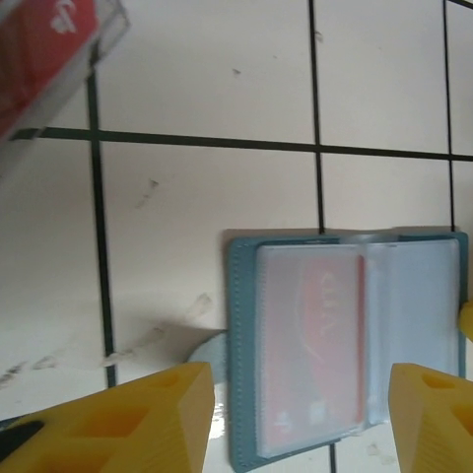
What is the real-world size of the pink VIP card at (309, 388) at its longest? Give it in centimeters. A rough figure will do.

9

